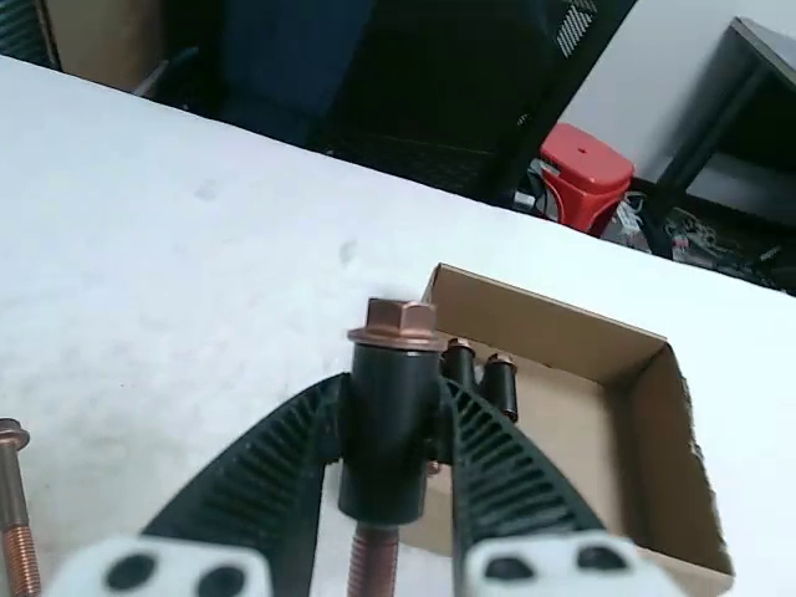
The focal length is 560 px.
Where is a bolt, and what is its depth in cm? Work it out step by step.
Pixel: (396, 323)
Endpoints: (395, 349), (399, 302)
Span in the image = √((399 - 395)² + (349 - 302)²) = 47 px
Physical span ≈ 1.0 cm
Distance = focal length × physical span / span in the image = 560 × 1.0 / 47 = 11.9 cm
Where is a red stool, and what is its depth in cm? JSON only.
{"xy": [595, 192], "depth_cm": 128.4}
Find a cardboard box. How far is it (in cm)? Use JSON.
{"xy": [603, 398], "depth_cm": 36.3}
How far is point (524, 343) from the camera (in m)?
0.37
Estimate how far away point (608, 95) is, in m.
1.66
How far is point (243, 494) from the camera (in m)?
0.09
